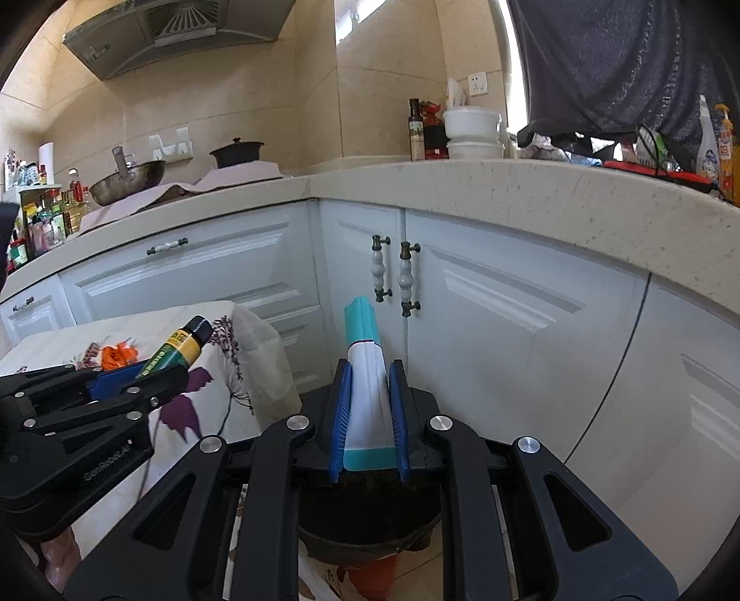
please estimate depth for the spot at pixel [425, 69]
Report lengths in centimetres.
The camera is 78.2 cm from the spot at pixel [425, 69].
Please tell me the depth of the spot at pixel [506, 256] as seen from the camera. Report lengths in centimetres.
It's about 27.1 cm away.
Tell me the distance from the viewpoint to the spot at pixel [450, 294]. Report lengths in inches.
Approximately 14.6 in.
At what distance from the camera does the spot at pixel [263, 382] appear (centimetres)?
That's 48.1 cm.
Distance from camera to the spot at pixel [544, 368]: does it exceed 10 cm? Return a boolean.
True
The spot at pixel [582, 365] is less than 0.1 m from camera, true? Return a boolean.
False
